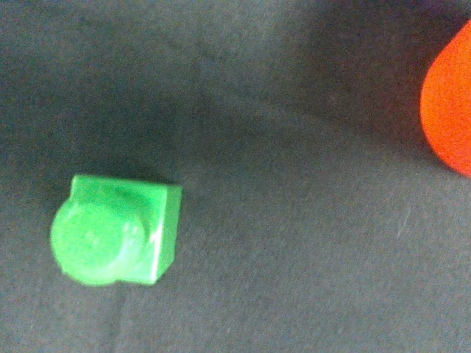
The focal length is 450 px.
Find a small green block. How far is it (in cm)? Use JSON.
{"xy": [113, 231], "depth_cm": 12.5}
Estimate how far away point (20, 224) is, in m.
0.185
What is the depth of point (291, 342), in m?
0.182
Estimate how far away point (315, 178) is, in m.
0.181
